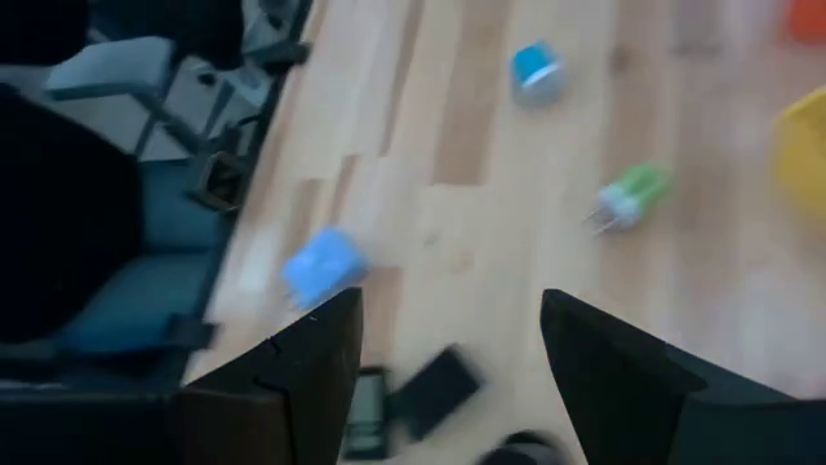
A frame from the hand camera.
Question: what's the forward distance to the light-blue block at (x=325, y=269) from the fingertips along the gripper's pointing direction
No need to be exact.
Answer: About 20 cm

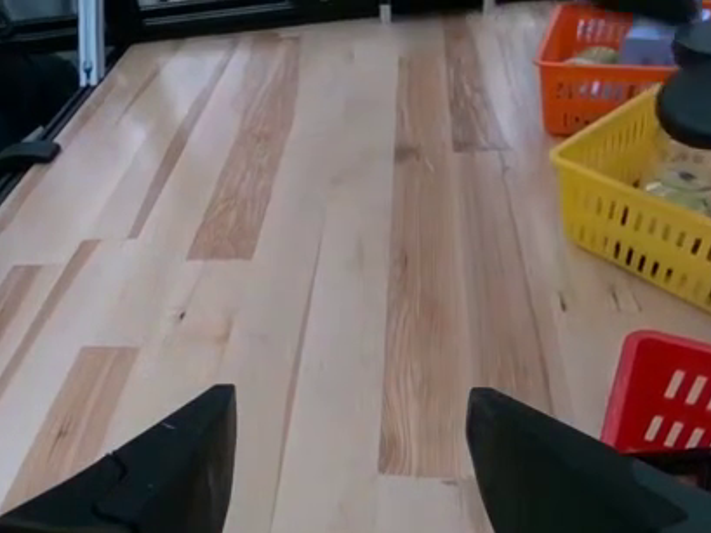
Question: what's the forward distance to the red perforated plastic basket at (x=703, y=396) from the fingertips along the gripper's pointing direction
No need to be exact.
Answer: About 9 cm

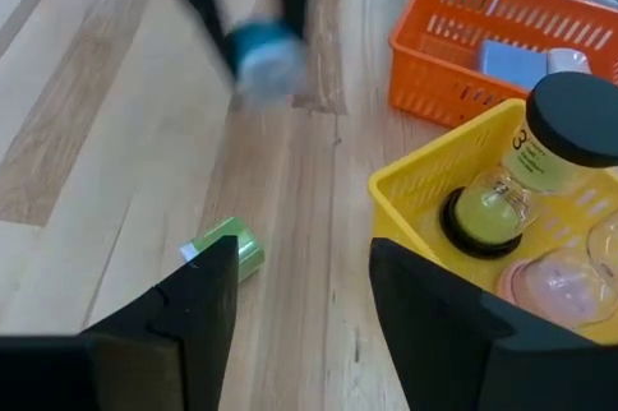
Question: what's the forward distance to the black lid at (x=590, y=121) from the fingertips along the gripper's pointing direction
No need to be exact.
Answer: About 6 cm

